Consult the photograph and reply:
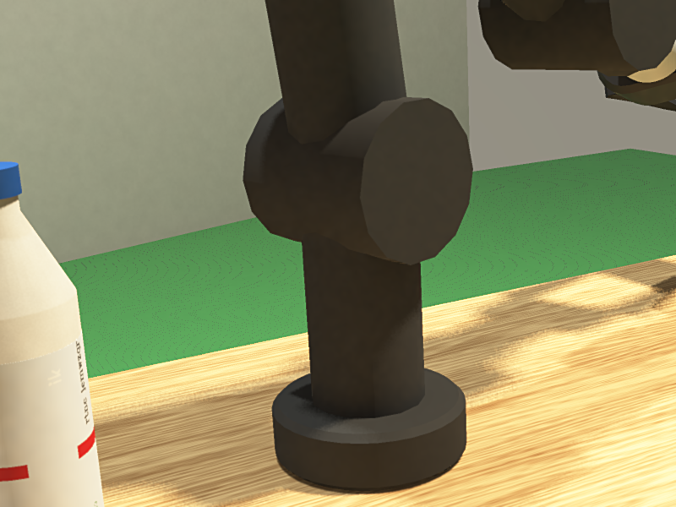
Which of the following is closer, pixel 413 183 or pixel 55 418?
pixel 55 418

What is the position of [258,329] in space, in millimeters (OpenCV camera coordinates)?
(-271, 260, 3302)

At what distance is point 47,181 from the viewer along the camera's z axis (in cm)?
426.1

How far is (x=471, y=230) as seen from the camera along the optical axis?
14.878 feet

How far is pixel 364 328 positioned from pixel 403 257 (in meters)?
0.05

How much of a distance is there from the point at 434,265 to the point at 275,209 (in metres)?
3.44

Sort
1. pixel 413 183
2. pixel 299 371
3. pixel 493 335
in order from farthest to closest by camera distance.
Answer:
pixel 493 335 > pixel 299 371 > pixel 413 183

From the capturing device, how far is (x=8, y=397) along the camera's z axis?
430 millimetres

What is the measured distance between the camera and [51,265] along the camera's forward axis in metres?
0.45

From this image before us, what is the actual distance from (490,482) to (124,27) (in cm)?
415.9

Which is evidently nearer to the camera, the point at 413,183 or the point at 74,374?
the point at 74,374

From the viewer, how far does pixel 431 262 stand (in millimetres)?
4023

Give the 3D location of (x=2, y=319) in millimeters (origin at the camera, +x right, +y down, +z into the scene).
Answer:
(-146, 29, 422)

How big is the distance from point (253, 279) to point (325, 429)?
339.2 centimetres

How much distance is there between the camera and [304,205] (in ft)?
1.75

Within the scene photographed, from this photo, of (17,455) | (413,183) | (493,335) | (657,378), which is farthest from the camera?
(493,335)

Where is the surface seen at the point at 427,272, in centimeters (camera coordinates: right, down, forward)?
(35.6, 7.6, 387.8)

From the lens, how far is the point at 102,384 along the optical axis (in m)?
0.73

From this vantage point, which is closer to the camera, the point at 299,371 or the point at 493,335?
the point at 299,371

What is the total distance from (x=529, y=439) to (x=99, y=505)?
0.27 metres

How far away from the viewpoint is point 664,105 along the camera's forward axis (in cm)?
86.4

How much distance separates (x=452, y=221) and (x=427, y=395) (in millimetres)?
111

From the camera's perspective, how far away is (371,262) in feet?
1.76
